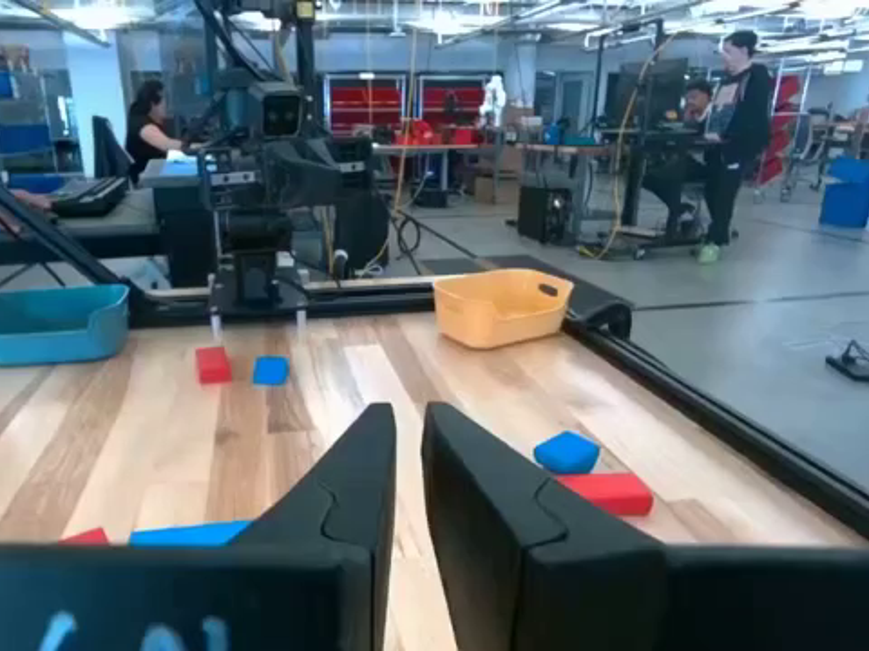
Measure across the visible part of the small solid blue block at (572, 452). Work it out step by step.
True size ≈ 4.5 cm
Edge pixels: (534, 452), (598, 452)
Size in pixels = 598 − 534 = 64 px
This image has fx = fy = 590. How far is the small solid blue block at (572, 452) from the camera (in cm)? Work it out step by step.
Distance from the camera = focal length × true size / size in pixels = 590 × 4.5 / 64 = 41.5 cm
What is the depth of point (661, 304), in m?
3.582
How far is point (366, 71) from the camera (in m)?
4.300
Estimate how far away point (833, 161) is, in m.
4.513
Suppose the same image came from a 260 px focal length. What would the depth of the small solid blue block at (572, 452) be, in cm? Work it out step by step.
Distance from the camera = focal length × true size / size in pixels = 260 × 4.5 / 64 = 18.3 cm
